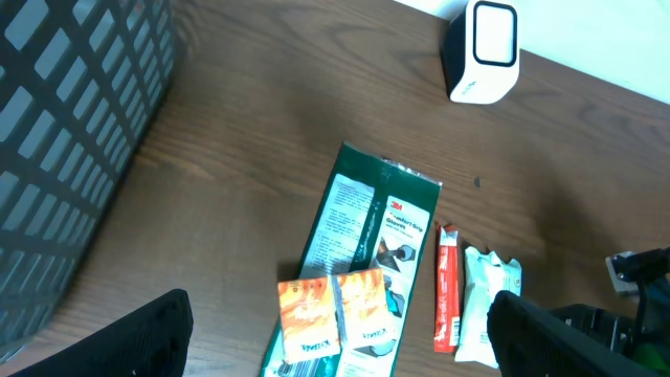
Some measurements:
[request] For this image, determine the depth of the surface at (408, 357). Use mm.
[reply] 383
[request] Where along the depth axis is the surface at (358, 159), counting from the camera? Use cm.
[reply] 43.4
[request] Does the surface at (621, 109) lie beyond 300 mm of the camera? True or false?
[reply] True.
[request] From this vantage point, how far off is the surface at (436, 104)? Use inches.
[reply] 19.5
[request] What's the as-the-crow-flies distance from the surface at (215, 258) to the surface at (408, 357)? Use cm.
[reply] 24.2
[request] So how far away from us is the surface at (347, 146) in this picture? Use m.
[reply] 0.437
